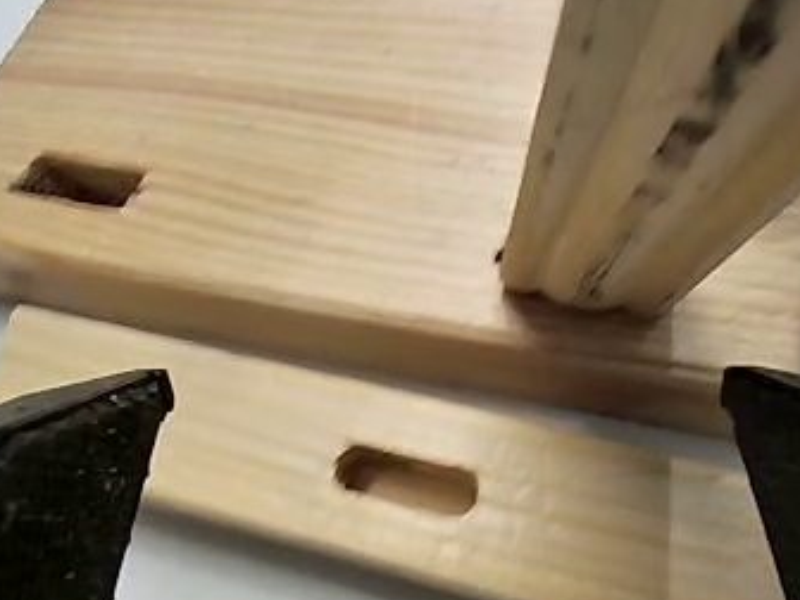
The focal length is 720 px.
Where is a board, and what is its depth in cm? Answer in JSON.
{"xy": [610, 541], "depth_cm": 13.2}
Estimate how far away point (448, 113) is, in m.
0.180
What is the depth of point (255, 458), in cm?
15.3
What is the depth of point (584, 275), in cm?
13.2
